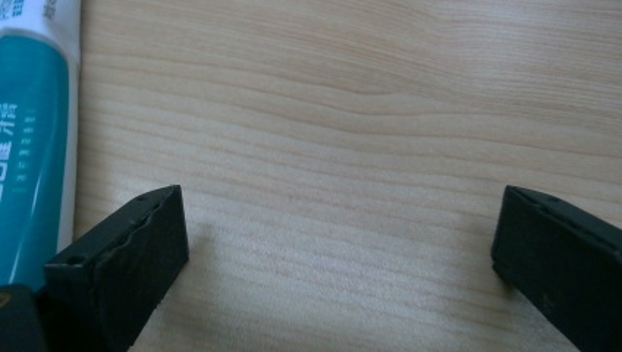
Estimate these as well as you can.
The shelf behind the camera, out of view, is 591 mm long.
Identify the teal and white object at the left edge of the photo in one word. Tube
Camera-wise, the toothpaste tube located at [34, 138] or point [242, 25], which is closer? toothpaste tube located at [34, 138]
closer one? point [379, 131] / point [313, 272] point [313, 272]
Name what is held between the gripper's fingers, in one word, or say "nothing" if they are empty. Nothing
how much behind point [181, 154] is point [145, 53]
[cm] 2.2
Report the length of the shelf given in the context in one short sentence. The shelf is 591 mm long.
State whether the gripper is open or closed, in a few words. The gripper is open.
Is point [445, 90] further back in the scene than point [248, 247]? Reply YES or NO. YES
